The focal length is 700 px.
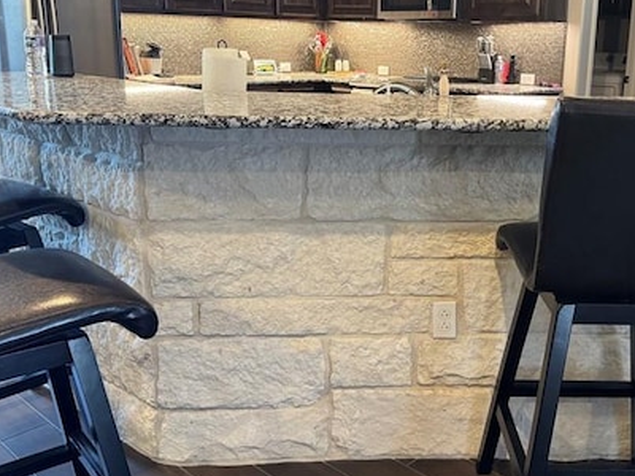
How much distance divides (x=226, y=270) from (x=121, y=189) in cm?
35

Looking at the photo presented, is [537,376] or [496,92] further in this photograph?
[496,92]

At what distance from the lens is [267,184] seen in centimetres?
187

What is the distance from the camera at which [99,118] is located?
1510 mm

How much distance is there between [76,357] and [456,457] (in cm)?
116

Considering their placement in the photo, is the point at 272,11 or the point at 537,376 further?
the point at 272,11

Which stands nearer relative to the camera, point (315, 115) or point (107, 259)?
point (315, 115)

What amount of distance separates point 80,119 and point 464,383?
1239mm

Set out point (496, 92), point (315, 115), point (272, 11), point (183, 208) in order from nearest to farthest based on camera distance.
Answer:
point (315, 115) → point (183, 208) → point (496, 92) → point (272, 11)

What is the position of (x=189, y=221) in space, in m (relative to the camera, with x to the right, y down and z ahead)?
(-0.33, -0.05, 1.90)

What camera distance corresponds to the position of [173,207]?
6.17ft

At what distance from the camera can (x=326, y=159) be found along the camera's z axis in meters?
1.86

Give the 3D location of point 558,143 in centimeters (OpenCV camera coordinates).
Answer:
(45, -18, 128)

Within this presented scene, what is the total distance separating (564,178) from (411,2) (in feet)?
12.1

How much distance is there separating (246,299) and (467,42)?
11.8ft

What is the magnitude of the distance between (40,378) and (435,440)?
116 centimetres

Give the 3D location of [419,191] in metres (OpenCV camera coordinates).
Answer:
(0.28, -0.13, 1.87)

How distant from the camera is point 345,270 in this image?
193 centimetres

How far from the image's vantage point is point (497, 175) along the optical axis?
1869 mm

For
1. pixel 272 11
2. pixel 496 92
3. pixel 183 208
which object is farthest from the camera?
pixel 272 11

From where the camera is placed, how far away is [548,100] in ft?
6.67

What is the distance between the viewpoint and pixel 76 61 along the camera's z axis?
4.00 meters

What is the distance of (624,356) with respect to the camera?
198cm
